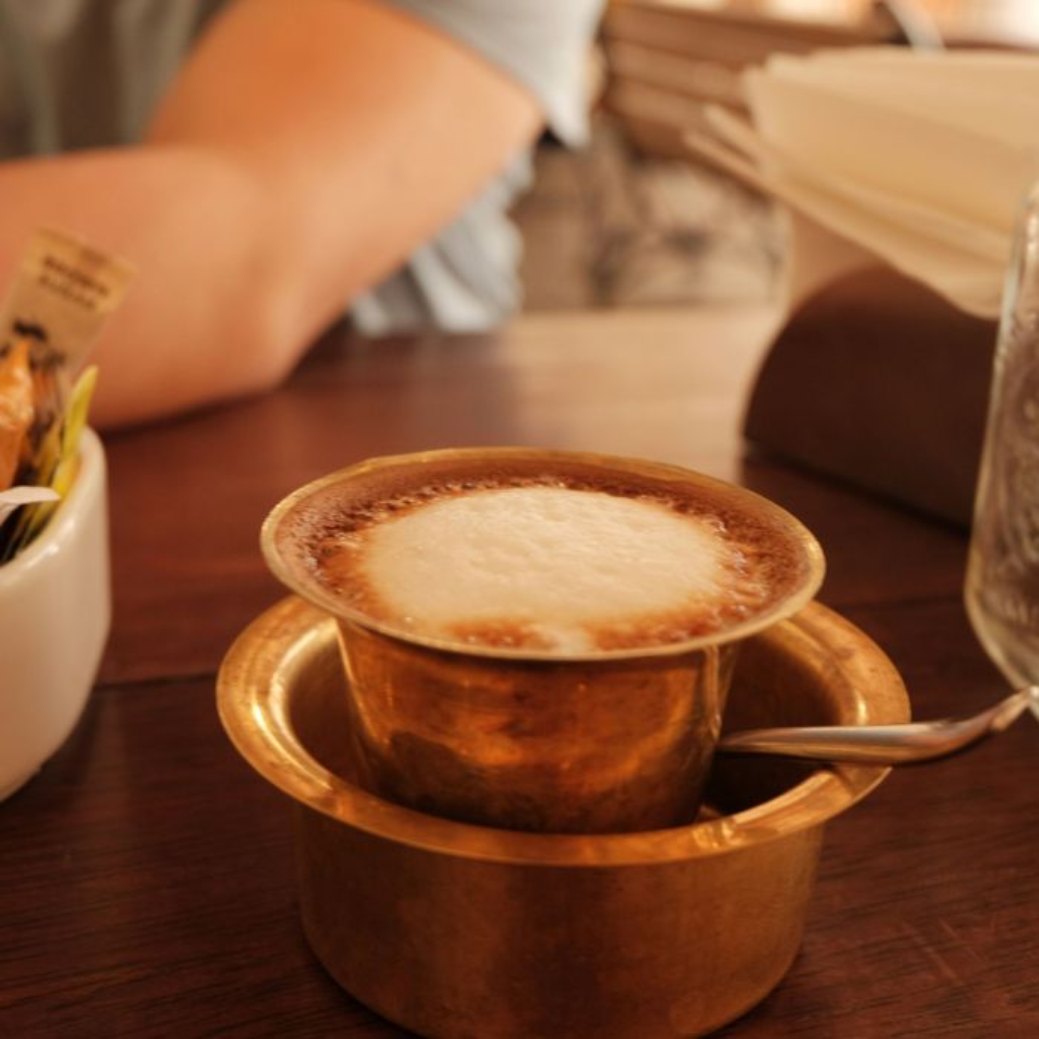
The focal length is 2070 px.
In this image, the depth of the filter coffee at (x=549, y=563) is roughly 0.295 m.
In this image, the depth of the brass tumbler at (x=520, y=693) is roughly 0.278 m.
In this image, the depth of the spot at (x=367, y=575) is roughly 0.293 m.
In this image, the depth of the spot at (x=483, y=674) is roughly 0.276 m.
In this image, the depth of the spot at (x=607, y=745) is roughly 0.286 m.
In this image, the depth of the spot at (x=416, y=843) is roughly 0.278 m.
